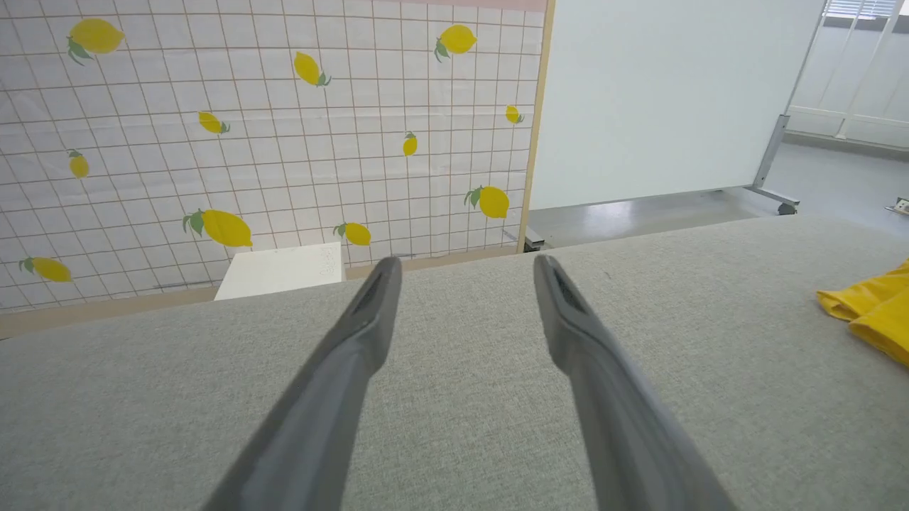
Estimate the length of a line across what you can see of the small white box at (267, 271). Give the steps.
True span: about 23.2 cm
Opposite edges: (224, 277), (342, 262)
Span in pixels = sqrt((342 - 224)^2 + (277 - 262)^2) = 119 px
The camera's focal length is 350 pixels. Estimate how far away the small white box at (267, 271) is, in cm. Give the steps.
Distance = focal length * true span / span in pixels = 350 * 23.2 / 119 = 68.2 cm
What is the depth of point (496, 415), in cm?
18.8
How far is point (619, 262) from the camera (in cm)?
34.4
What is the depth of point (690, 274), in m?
0.320
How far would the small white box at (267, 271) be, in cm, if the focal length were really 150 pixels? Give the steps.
Distance = focal length * true span / span in pixels = 150 * 23.2 / 119 = 29.2 cm
